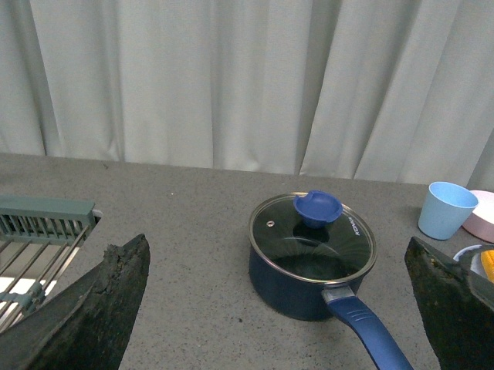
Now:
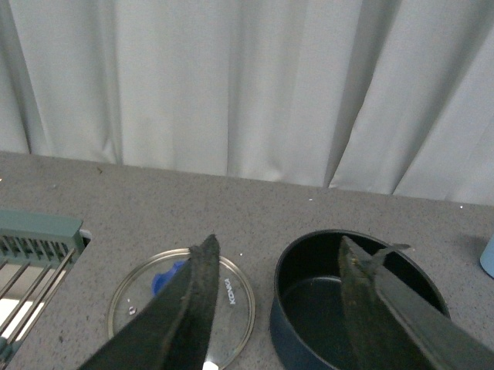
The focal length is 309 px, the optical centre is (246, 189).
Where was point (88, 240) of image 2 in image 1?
[99, 218]
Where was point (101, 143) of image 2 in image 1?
[106, 144]
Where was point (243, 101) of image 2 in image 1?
[223, 104]
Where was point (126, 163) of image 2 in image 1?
[127, 160]
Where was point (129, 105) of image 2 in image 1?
[130, 111]
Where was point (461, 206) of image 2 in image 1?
[409, 186]
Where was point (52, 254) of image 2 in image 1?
[69, 234]
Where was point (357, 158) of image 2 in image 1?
[319, 148]
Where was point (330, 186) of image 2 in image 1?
[300, 174]
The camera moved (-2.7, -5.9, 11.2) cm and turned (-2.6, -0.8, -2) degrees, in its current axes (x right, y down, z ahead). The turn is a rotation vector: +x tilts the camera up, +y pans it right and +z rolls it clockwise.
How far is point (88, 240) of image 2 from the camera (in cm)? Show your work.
In image 1: (99, 218)
Lens distortion: small
Corrected for the turn = (99, 218) rotated by (2.6, 0.8, 2) degrees = (104, 199)
Disparity in y = 199 - 240 = -41 px
Pixels from centre = 199 - 189 = 10 px
Depth = (focal length · move down - pixels from centre · move ahead) / disparity = (309 · (-5.9) - 10 · 11.2) / (-41) = (-1823.1 - 112) / (-41) = -1935.1 / (-41) = 47.2 cm
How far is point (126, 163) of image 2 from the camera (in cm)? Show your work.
In image 1: (127, 160)
Lens distortion: small
Corrected for the turn = (127, 160) rotated by (2.6, 0.8, 2) degrees = (133, 142)
Disparity in y = 142 - 163 = -21 px
Pixels from centre = 142 - 189 = -47 px
Depth = (focal length · move down - pixels from centre · move ahead) / disparity = (309 · (-5.9) - (-47) · 11.2) / (-21) = (-1823.1 - (-526.4)) / (-21) = -1296.7 / (-21) = 61.7 cm
